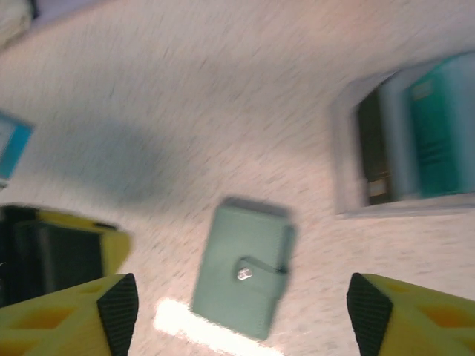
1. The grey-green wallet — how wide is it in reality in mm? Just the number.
81
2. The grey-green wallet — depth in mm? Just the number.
262
